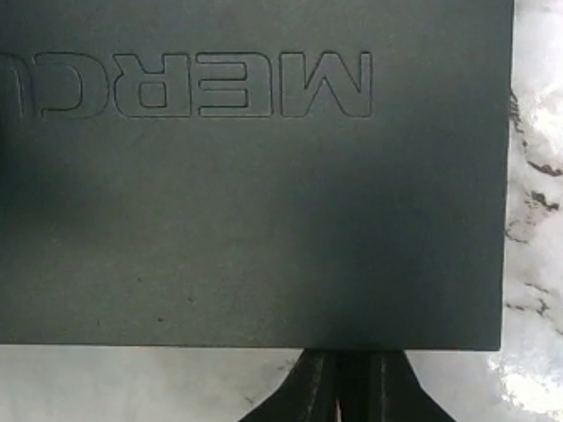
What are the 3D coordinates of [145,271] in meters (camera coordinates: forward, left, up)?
(0.128, 0.025, -0.012)

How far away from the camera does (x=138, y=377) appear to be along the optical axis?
6.30 inches

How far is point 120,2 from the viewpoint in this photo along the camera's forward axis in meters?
0.122

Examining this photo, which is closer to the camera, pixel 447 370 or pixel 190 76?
pixel 190 76

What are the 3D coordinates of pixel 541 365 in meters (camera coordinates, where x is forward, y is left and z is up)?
(0.142, -0.059, -0.035)

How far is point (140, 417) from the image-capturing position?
0.530 ft

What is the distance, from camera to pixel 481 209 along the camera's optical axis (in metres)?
0.116

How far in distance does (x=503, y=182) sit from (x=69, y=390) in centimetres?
11.3

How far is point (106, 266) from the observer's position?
0.424 ft

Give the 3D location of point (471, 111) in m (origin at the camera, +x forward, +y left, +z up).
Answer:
(0.114, -0.033, 0.017)

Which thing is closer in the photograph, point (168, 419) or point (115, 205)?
point (115, 205)

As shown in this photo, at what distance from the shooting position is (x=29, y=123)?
128mm

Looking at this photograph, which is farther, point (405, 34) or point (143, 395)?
point (143, 395)

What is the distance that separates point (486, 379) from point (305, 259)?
5.6 cm

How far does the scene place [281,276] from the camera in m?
0.124

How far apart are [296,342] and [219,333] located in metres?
0.015

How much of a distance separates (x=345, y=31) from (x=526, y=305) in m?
0.072

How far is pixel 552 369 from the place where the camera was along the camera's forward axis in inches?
5.56

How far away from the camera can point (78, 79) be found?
12.5 cm

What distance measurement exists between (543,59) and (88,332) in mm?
106
